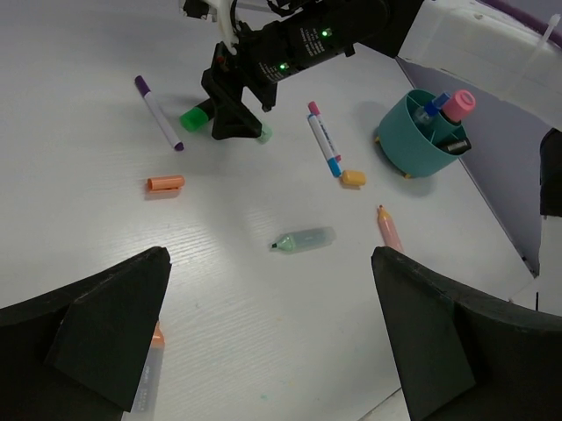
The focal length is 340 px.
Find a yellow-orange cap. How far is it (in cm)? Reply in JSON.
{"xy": [352, 178], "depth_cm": 55.3}
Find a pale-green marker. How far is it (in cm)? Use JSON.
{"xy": [305, 239], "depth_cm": 46.4}
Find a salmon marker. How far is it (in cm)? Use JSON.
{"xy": [389, 225], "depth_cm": 55.0}
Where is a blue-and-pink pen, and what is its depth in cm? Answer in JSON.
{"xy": [323, 140], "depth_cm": 57.3}
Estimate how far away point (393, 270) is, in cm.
12.4
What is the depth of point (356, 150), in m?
0.612
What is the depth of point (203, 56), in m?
0.542
